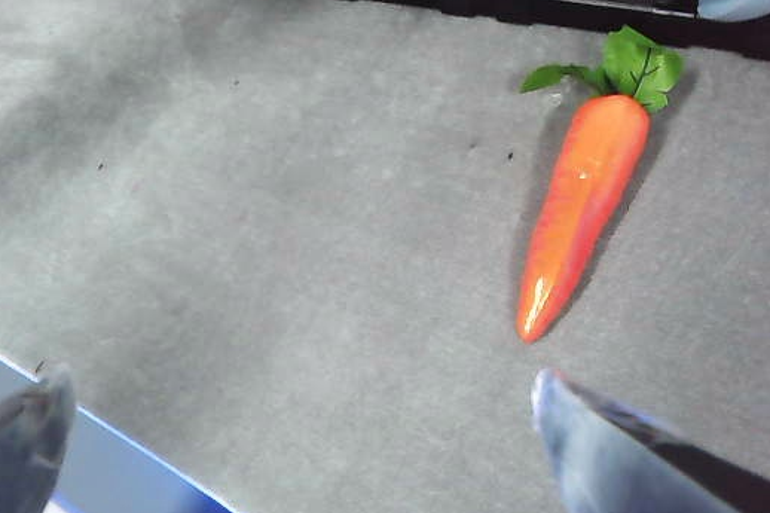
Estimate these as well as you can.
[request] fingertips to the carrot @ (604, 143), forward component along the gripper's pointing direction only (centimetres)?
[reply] 23.5
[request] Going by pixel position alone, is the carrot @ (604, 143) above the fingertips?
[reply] yes
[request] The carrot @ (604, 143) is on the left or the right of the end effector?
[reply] right
